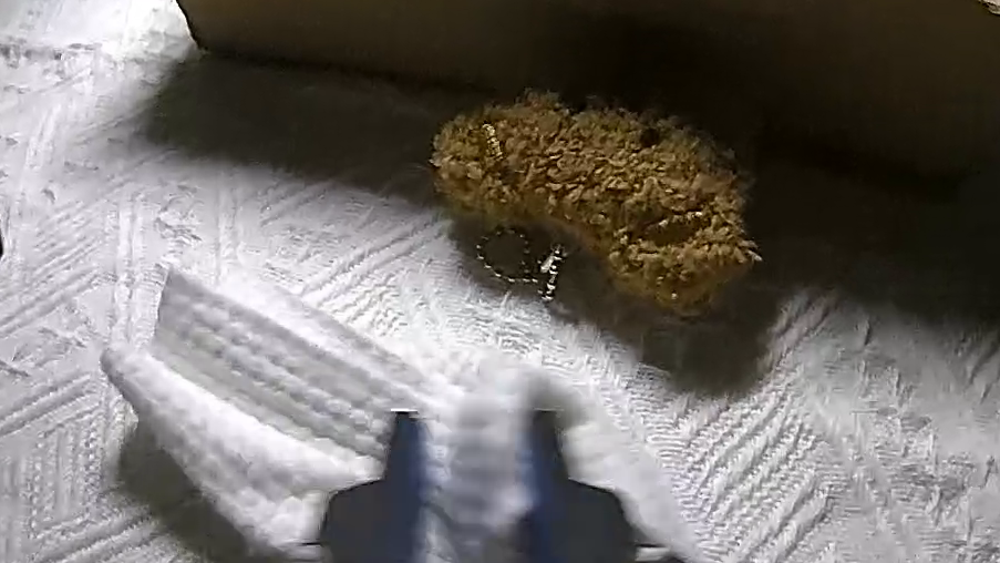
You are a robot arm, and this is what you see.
Operator: Would you mind estimating how wide the brown fuzzy toy is? In centimetres, please. Tell me briefly.
Robot: 3.3 cm, roughly.
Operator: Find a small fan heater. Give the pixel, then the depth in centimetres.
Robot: The camera can't see the small fan heater from here.
